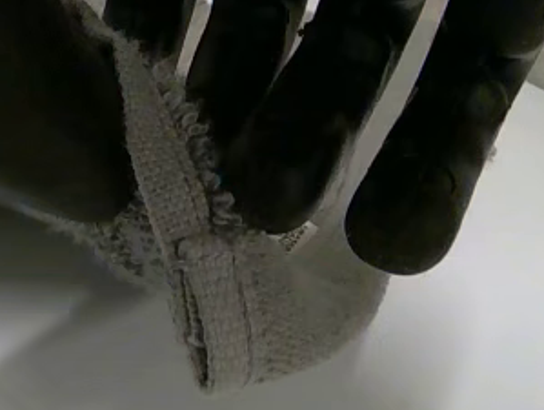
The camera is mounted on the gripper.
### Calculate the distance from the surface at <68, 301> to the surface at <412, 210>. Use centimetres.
Around 8.7 centimeters.

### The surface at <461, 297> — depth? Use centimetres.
Around 23.7 centimeters.

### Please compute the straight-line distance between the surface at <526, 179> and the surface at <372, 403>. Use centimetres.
Around 21.8 centimeters.

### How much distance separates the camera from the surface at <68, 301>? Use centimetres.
Around 16.1 centimeters.

